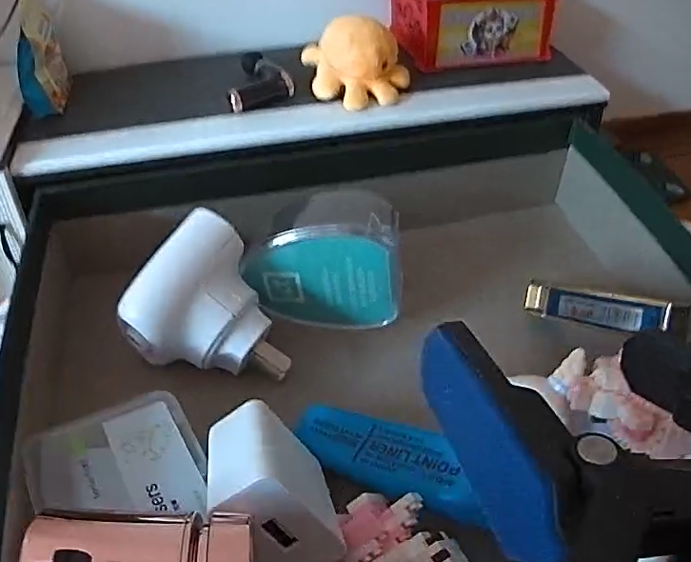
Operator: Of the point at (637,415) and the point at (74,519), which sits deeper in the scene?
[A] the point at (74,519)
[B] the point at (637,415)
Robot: B
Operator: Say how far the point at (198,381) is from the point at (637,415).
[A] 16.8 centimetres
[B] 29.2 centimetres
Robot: A
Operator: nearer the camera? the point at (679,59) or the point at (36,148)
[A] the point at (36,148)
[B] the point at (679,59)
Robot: A
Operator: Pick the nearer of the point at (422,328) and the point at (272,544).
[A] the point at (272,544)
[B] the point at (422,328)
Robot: A
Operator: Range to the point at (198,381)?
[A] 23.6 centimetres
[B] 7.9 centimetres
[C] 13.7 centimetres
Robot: A
